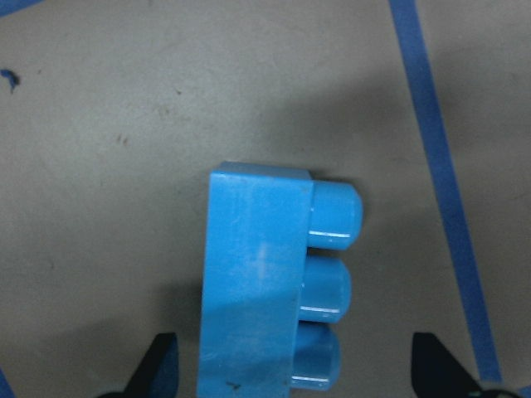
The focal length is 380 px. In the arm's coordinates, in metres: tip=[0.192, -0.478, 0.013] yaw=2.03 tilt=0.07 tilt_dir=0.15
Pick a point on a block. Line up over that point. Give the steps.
Block: at (257, 291)
Where the gripper would land: (297, 338)
Error right in the image ~ -0.016 m
Error up in the image ~ 0.025 m
Image right, in the arm's axes = (cos(yaw), sin(yaw)) = (cos(2.03), sin(2.03)) = (-0.443, 0.896)
Image up, in the arm's axes = (-sin(yaw), cos(yaw)) = (-0.896, -0.443)
Move = error right * image right + error up * image up = -0.016 * (-0.443, 0.896) + 0.025 * (-0.896, -0.443) = (-0.015, -0.025) m
Target = tip + move = (0.192, -0.478) + (-0.015, -0.025) = (0.177, -0.503) m
Length of the move = sqrt((-0.015)**2 + (-0.025)**2) = 0.029 m
Lined up before moving (within 0.02 m)? 0.029 >= 0.02, so no
